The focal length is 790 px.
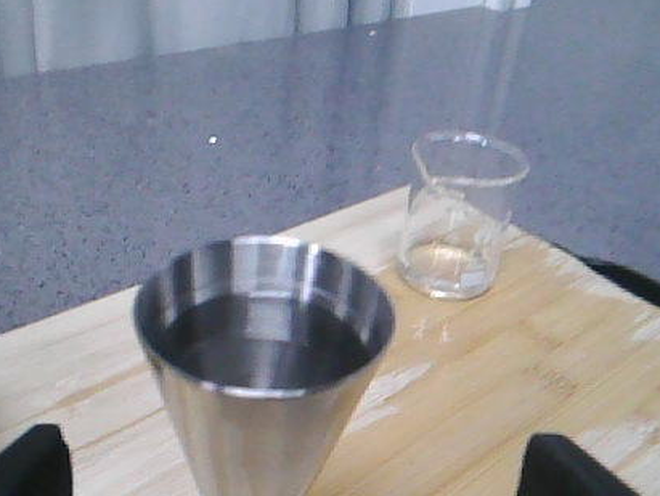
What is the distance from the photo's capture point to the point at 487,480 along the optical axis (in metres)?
0.266

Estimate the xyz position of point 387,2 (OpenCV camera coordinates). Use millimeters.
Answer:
(58, -249, 812)

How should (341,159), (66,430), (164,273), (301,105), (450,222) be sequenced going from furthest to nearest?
(301,105)
(341,159)
(450,222)
(66,430)
(164,273)

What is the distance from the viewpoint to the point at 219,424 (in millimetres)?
129

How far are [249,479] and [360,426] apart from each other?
14.5cm

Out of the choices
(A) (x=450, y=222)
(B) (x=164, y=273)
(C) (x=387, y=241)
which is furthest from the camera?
(C) (x=387, y=241)

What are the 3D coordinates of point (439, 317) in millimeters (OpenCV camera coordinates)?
(47, 30, 345)

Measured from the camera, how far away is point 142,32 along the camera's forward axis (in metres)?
0.662

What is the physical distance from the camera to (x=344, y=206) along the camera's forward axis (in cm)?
46.5

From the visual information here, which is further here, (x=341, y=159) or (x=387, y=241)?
(x=341, y=159)

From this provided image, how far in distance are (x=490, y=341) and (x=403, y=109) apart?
311mm

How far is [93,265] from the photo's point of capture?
386 mm

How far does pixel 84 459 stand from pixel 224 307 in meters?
0.127

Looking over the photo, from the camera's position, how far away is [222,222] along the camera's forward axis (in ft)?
1.427

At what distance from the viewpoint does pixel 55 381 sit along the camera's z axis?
287mm

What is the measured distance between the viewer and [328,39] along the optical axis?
0.744 metres

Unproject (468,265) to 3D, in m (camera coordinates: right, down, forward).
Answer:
(0.060, 0.008, 0.345)

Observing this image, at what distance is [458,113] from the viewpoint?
61.4 centimetres

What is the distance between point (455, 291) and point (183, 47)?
436 millimetres

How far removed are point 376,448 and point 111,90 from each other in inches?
15.84

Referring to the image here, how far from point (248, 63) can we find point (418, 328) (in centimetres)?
39.5

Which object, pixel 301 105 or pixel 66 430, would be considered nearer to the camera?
pixel 66 430

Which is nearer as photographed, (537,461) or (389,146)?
(537,461)
